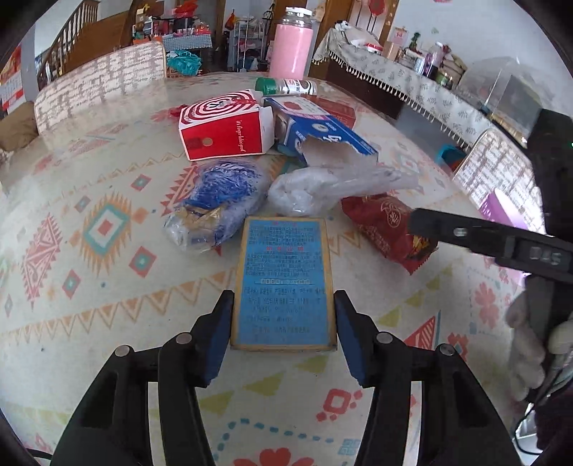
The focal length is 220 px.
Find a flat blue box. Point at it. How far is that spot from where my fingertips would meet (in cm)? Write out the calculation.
Where the fingertips would meet: at (284, 295), depth ≈ 13.1 cm
Flat blue box: at (283, 272), depth ≈ 12.1 cm
Ahead = object depth − fingertip depth = 12.1 − 13.1 = -1.0 cm
Right of the fingertips ≈ -0.1 cm
Down from the fingertips ≈ -1.6 cm
Total distance = √(ahead² + right² + down²) = √((-1.0)² + (-0.1)² + (-1.6)²) = 1.9 cm
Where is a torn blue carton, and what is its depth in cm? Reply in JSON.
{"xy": [322, 136], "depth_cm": 16.0}
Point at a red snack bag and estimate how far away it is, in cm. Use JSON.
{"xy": [387, 229], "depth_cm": 14.4}
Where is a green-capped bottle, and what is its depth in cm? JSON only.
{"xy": [287, 86], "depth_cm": 30.4}
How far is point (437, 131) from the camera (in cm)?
116.9
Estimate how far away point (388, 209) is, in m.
0.145
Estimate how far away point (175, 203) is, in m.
0.165
